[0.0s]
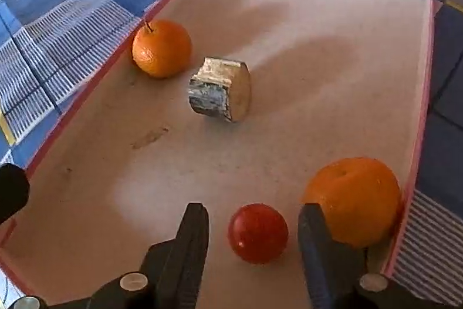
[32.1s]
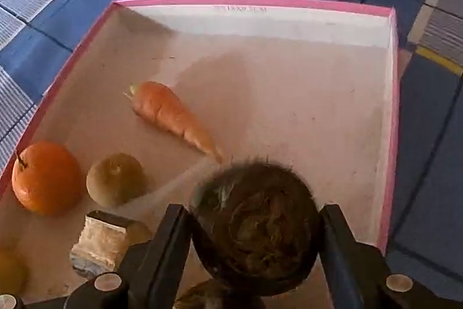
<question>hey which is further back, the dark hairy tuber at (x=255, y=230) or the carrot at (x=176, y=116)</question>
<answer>The carrot is further away.</answer>
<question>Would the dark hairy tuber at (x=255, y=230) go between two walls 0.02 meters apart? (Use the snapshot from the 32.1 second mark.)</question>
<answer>no</answer>
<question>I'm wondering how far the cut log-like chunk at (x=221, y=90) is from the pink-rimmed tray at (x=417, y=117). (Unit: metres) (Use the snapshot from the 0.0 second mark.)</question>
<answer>The distance is about 0.098 meters.</answer>
